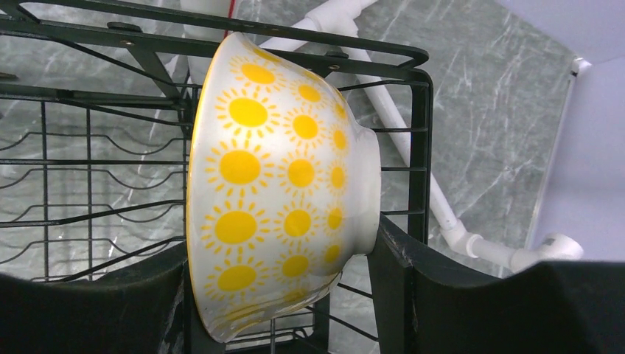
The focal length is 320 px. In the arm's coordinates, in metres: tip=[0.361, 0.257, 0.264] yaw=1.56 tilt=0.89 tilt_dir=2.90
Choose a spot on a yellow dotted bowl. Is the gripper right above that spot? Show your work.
Yellow dotted bowl: at (283, 198)
Going straight down, the gripper lands at: (305, 215)
Gap right in the image ≈ -0.020 m
Gap up in the image ≈ 0.013 m
Image right, in the arm's axes = (cos(yaw), sin(yaw)) = (cos(1.56), sin(1.56)) = (0.011, 1.000)
Image up, in the arm's axes = (-sin(yaw), cos(yaw)) = (-1.000, 0.011)
Move = gap right × image right + gap up × image up = -0.020 × (0.011, 1.000) + 0.013 × (-1.000, 0.011) = (-0.013, -0.020) m
Goal = tip + move = (0.361, 0.257) + (-0.013, -0.020) = (0.348, 0.237) m
Length of the move = √((-0.013)² + (-0.020)²) = 0.024 m
Lined up (within 0.02 m)? 0.024 ≥ 0.02, so no
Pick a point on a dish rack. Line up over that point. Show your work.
Dish rack: at (88, 171)
Going straight down, the gripper lands at: (305, 215)
Gap right in the image ≈ -0.179 m
Gap up in the image ≈ 0.020 m
Image right, in the arm's axes = (cos(yaw), sin(yaw)) = (cos(1.56), sin(1.56)) = (0.011, 1.000)
Image up, in the arm's axes = (-sin(yaw), cos(yaw)) = (-1.000, 0.011)
Move = gap right × image right + gap up × image up = -0.179 × (0.011, 1.000) + 0.020 × (-1.000, 0.011) = (-0.022, -0.179) m
Goal = tip + move = (0.361, 0.257) + (-0.022, -0.179) = (0.339, 0.078) m
Length of the move = √((-0.022)² + (-0.179)²) = 0.180 m
Lined up before the move (within 0.02 m)? 0.180 ≥ 0.02, so no
